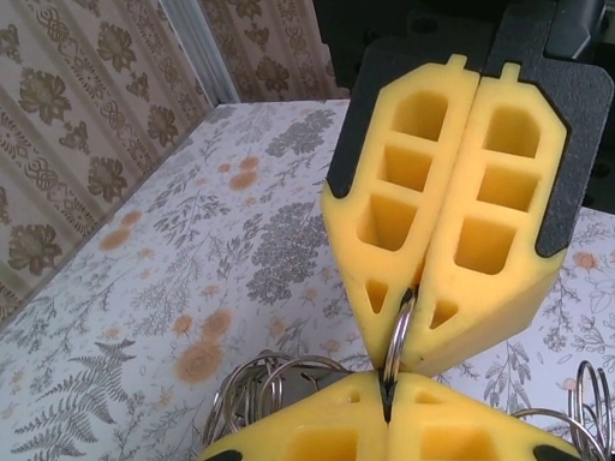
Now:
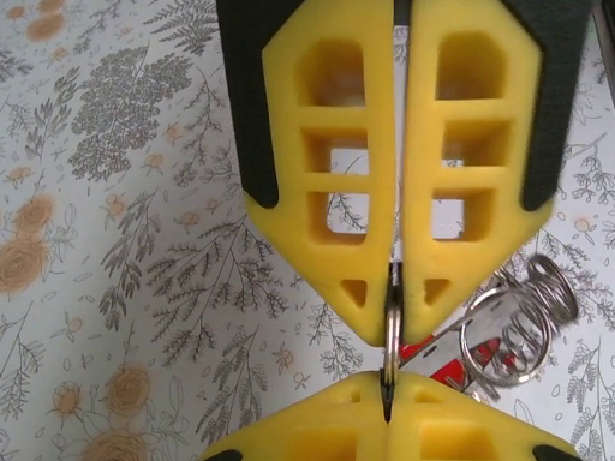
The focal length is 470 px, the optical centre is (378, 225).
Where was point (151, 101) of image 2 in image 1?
[313, 246]
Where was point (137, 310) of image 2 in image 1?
hidden
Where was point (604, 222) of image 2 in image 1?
out of view
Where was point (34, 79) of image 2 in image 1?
[230, 219]
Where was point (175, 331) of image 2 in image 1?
hidden
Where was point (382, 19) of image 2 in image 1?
moved
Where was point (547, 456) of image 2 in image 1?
on the gripper
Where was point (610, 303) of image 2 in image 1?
out of view
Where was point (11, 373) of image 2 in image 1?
[185, 449]
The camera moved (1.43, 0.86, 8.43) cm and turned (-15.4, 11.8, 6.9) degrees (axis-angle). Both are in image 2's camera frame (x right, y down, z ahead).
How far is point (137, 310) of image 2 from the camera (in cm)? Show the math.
Same point in image 1: hidden, so can't triangulate
Estimated depth: about 30.6 cm
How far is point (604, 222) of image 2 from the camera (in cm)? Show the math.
Same point in image 1: out of view, so can't triangulate
Estimated depth: about 29.9 cm
